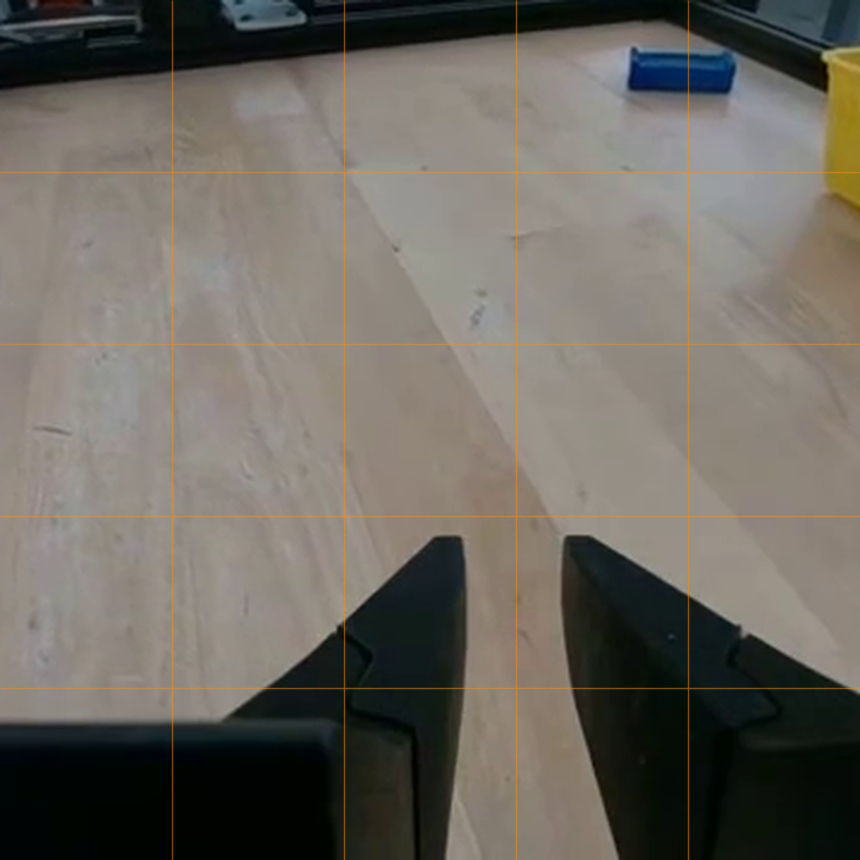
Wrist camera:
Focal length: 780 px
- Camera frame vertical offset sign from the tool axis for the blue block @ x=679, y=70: Up
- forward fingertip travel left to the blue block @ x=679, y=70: 16.3 in
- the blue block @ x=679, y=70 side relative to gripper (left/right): Right
